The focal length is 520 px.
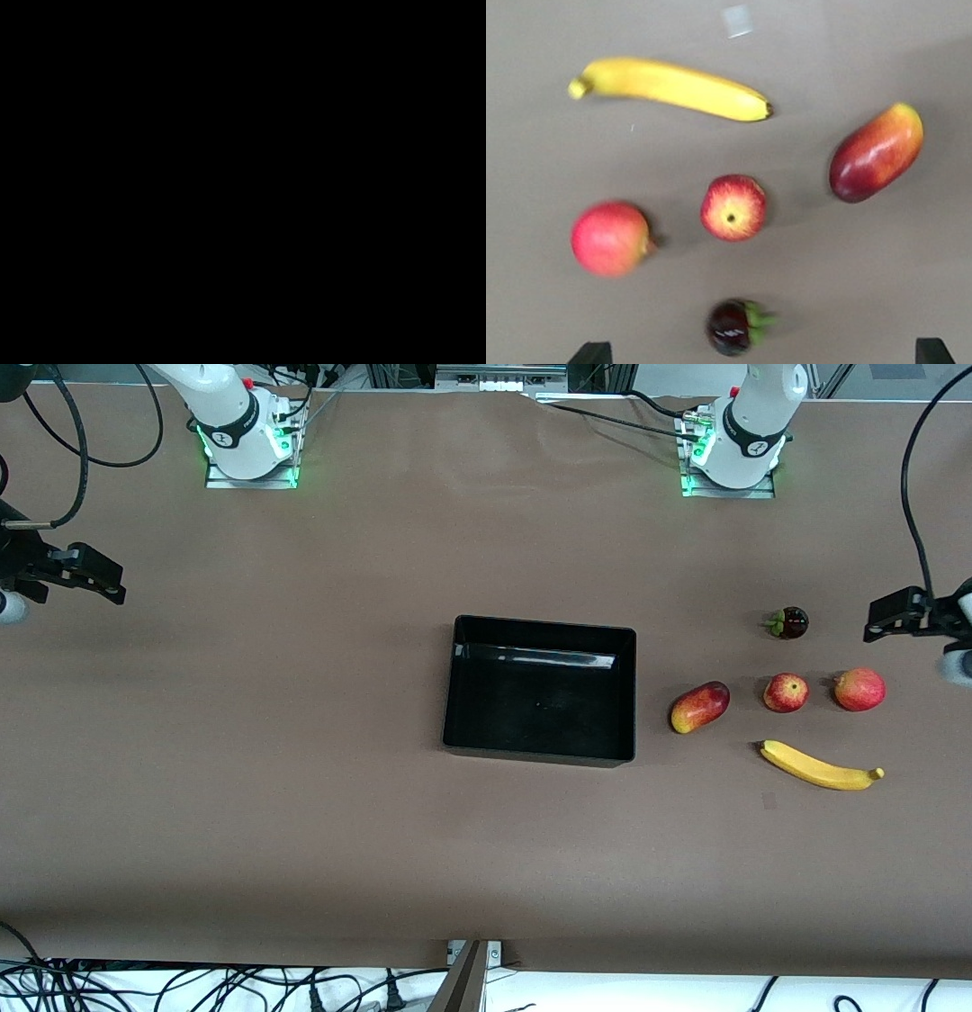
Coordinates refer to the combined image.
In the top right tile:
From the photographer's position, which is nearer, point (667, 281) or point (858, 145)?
point (858, 145)

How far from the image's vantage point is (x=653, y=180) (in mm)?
591

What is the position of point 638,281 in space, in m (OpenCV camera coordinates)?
(-0.103, 0.115, 0.626)

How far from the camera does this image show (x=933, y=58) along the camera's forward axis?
1.732ft

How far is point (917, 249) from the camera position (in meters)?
0.59

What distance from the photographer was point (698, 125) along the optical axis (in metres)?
0.57

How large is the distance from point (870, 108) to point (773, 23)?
13.9 cm

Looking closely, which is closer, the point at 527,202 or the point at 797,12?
the point at 797,12

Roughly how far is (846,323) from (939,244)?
0.485 ft

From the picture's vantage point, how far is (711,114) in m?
0.57

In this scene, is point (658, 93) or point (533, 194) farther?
point (533, 194)

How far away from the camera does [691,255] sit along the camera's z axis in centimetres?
61.2

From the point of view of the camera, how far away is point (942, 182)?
56.3 centimetres

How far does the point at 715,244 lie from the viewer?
606 millimetres

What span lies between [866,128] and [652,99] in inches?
9.14

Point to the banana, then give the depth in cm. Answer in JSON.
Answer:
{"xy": [670, 88], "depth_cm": 52.1}

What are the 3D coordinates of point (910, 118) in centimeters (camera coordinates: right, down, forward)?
(18.6, -6.5, 50.7)

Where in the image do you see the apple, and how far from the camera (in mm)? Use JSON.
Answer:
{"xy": [734, 207], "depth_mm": 524}

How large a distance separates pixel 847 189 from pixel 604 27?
12.07 inches
